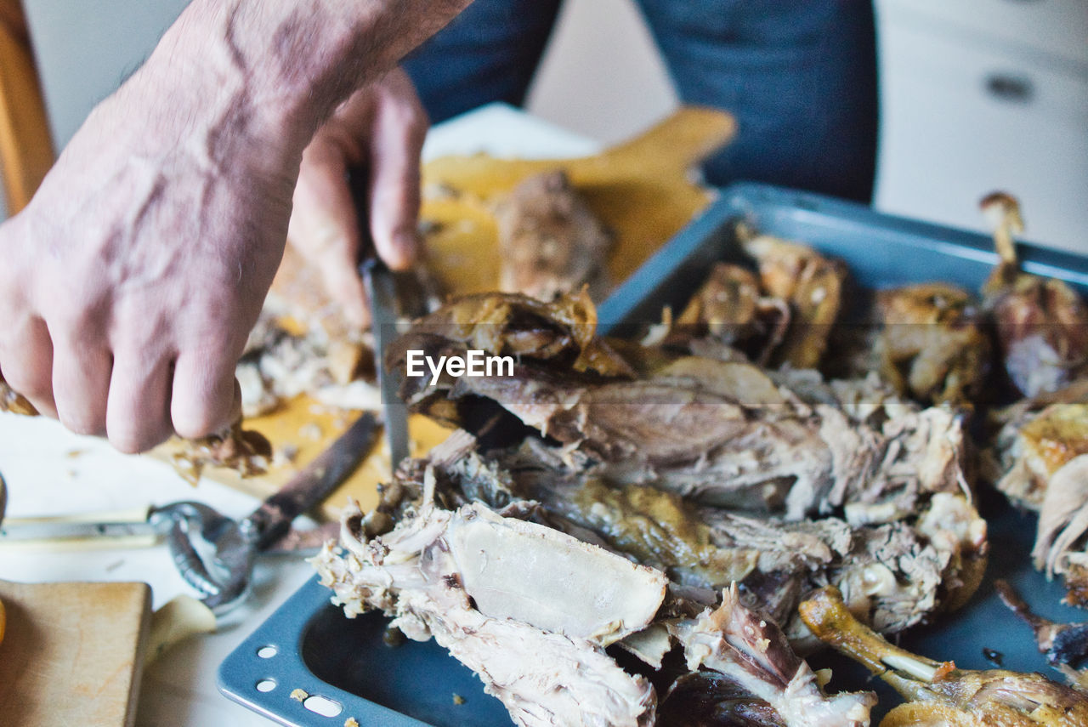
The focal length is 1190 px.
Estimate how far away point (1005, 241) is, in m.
0.599
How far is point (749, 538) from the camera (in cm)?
46.3
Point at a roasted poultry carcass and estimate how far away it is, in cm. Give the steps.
Pixel: (722, 465)
Endpoints: (395, 352), (983, 556)
Span in pixels = √((983 − 395)² + (556 − 352)²) = 622 px
Actual span ≈ 25.2 cm
Distance from the camera = focal length × actual span / span in pixels = 1190 × 25.2 / 622 = 48.2 cm
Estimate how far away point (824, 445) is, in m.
0.496
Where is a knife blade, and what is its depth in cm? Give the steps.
Pixel: (383, 339)
Endpoints: (374, 259), (396, 470)
Span in pixels = √((396 − 374)² + (470 − 259)²) = 212 px
Actual span ≈ 9.6 cm
Distance from the camera = focal length × actual span / span in pixels = 1190 × 9.6 / 212 = 53.9 cm
